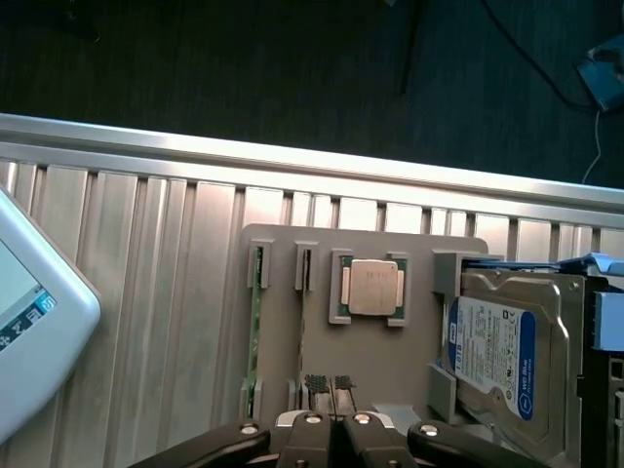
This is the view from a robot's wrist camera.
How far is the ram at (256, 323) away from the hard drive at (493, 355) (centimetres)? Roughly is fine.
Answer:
17 cm
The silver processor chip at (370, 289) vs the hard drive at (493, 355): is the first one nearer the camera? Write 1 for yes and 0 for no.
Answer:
0
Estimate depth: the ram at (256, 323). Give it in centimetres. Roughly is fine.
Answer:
29 cm
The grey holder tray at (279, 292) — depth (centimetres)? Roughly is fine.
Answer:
31 cm
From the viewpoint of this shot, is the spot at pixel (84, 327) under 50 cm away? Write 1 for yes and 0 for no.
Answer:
1
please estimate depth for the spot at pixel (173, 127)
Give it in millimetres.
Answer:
1169 mm
